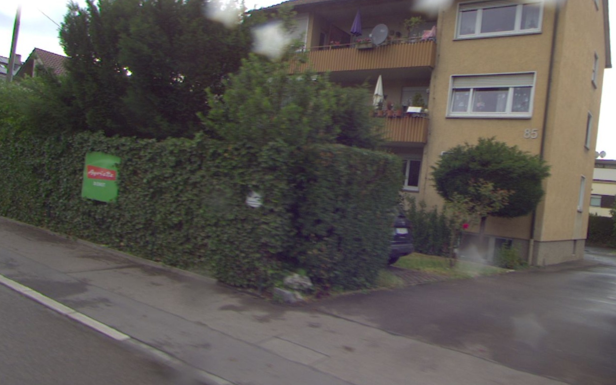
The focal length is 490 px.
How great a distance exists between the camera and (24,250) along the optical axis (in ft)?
27.6

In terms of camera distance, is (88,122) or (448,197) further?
(448,197)

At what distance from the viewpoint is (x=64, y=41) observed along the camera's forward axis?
9547mm

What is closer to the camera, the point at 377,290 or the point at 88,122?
the point at 377,290

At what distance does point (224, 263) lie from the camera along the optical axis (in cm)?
691

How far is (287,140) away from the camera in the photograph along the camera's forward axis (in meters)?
6.53

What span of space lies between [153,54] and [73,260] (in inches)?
133

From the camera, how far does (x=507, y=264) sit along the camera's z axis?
13.7 m

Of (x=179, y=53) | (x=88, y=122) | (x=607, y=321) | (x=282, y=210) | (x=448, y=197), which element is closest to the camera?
(x=282, y=210)

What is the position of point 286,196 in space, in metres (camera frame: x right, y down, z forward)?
(-0.26, 0.06, 6.55)

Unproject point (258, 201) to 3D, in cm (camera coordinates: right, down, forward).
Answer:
(-64, 12, 663)

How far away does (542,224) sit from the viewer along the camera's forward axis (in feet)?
49.8

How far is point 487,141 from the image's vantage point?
1657cm

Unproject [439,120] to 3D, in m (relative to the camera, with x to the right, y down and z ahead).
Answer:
(4.91, -2.58, 17.75)

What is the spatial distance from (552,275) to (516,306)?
691cm

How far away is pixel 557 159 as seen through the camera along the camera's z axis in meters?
16.0

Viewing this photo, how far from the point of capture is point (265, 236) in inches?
254

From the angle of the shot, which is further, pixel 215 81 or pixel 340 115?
pixel 215 81

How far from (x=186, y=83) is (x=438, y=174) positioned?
345 inches

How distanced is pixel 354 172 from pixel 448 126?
38.2 ft

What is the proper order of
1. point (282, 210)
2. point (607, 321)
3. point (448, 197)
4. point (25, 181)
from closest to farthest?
1. point (282, 210)
2. point (607, 321)
3. point (25, 181)
4. point (448, 197)

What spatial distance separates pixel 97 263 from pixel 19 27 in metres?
14.0

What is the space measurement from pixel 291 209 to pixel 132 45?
3592 millimetres
